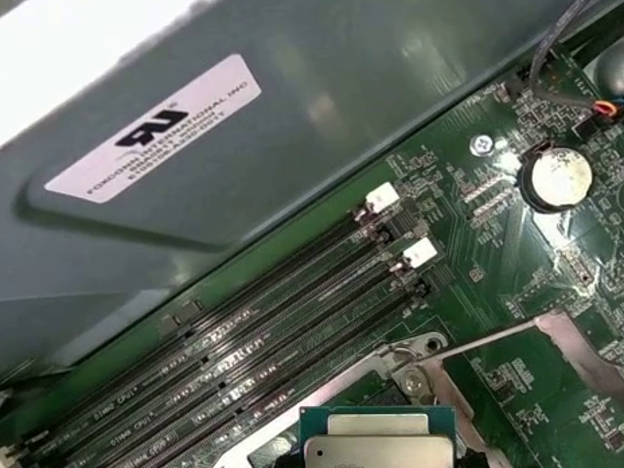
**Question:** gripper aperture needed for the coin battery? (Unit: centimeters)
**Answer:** 2.4

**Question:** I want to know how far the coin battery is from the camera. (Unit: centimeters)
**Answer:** 17.4

